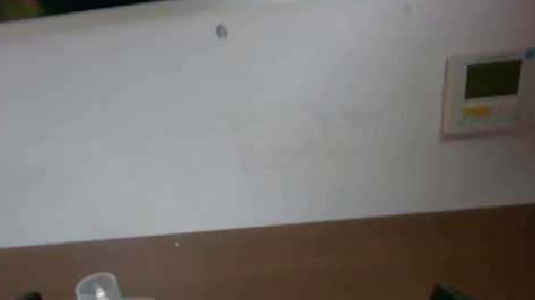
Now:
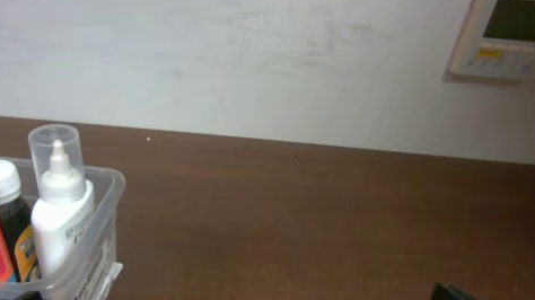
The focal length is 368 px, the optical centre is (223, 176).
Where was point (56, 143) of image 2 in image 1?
[99, 293]
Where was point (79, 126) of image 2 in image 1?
[113, 241]
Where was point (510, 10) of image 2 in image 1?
[482, 73]
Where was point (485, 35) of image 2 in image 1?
[467, 97]
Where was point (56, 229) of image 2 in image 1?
out of view
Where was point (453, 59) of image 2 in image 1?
[444, 122]
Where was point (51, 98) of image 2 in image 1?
[86, 220]
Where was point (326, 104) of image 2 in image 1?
[335, 182]
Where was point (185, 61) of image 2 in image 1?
[199, 168]
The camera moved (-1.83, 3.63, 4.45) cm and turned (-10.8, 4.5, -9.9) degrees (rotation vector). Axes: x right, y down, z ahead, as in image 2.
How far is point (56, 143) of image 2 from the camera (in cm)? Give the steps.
In image 1: (99, 293)
Lens distortion: small
Without the rotation = (99, 293) rotated by (10.8, -4.5, 9.9) degrees = (59, 198)
Disparity in y = 198 - 143 = 55 px
Pixels from centre = 198 - 176 = 22 px
Depth = (focal length * move down - pixels from centre * move ahead) / disparity = (368 * 3.63 - 22 * 4.45) / 55 = (1335.84 - 97.9) / 55 = 1237.94 / 55 = 22.5 cm
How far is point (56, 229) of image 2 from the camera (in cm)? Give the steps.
In image 1: out of view, so can't triangulate
Depth: about 23.5 cm
